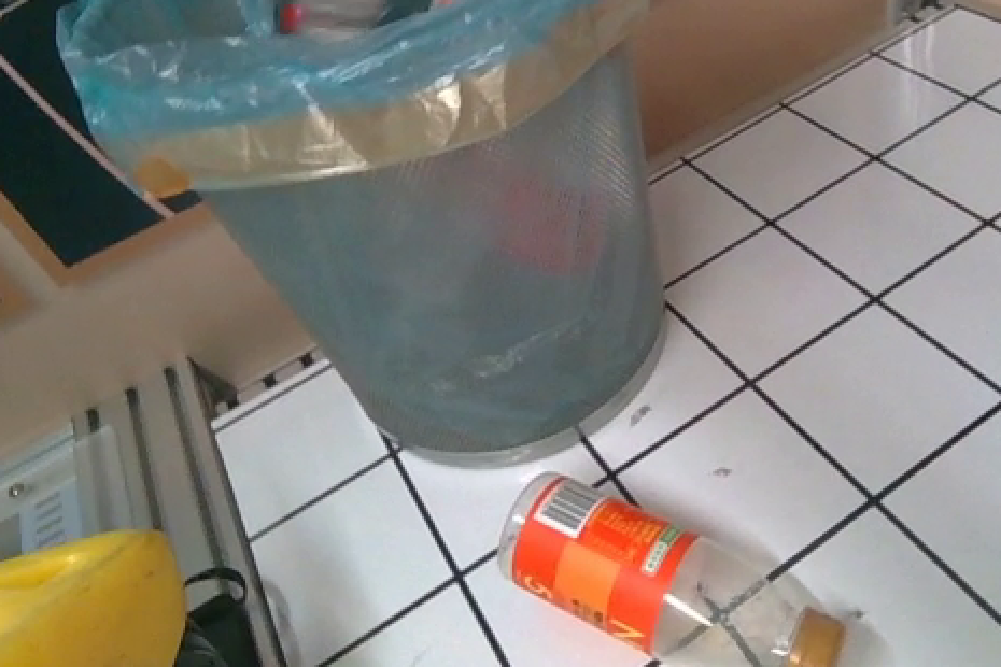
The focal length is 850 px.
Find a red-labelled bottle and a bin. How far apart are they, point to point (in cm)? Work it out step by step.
Red-labelled bottle: pixel (638, 556), depth ~ 38.1 cm
Bin: pixel (446, 270), depth ~ 38.6 cm
Gap across the image ~ 15.5 cm
Depth gap = 38.6 - 38.1 = 0.5 cm
Total distance = sqrt(gap across the image**2 + depth gap**2) = sqrt(15.5**2 + 0.5**2) = 15.5 cm
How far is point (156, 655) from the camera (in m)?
0.089
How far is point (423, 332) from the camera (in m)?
0.417
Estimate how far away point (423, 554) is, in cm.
47.4
